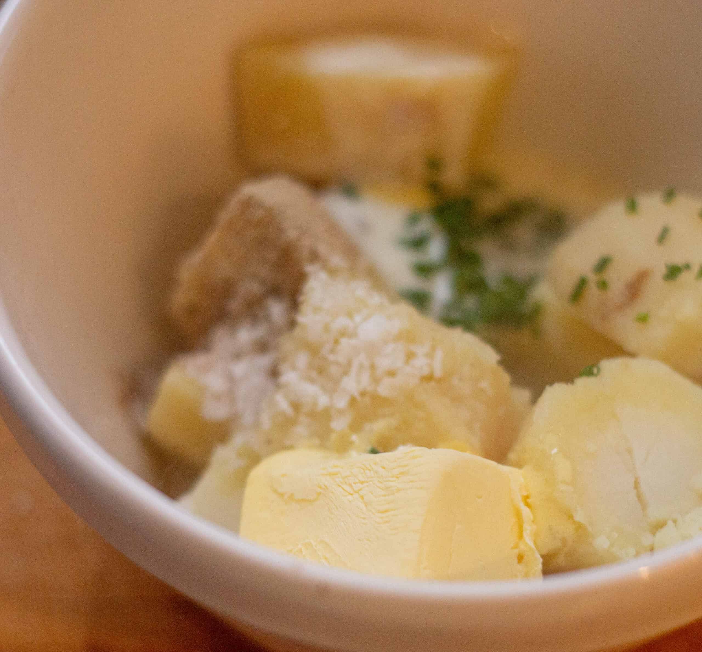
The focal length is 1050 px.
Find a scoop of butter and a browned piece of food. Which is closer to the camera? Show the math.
Scoop of butter: at (394, 512), depth ~ 14.9 cm
Browned piece of food: at (259, 254), depth ~ 20.3 cm
Depths: 14.9 < 20.3
Closer: scoop of butter
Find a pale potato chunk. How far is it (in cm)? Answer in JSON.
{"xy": [366, 392], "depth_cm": 17.4}
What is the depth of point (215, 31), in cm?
21.6
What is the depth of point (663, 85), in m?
0.216
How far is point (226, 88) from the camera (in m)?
0.225
